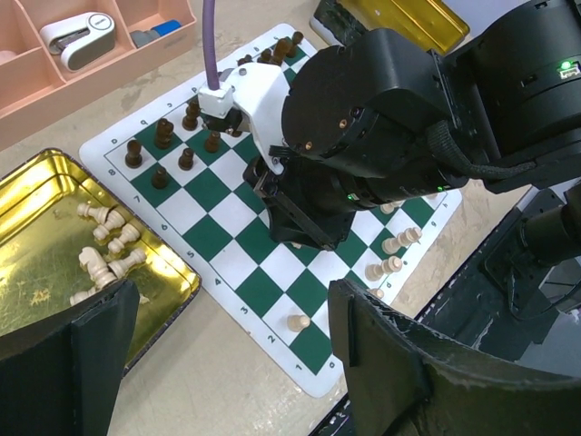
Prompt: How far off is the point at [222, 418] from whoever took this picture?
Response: About 32.8 cm.

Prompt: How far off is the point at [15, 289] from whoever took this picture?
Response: About 29.9 cm.

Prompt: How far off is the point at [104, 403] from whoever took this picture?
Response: About 11.0 cm.

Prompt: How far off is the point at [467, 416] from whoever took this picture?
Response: About 5.9 cm.

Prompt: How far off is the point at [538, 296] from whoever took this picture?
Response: About 50.4 cm.

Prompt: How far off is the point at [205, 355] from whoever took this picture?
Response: About 34.1 cm.

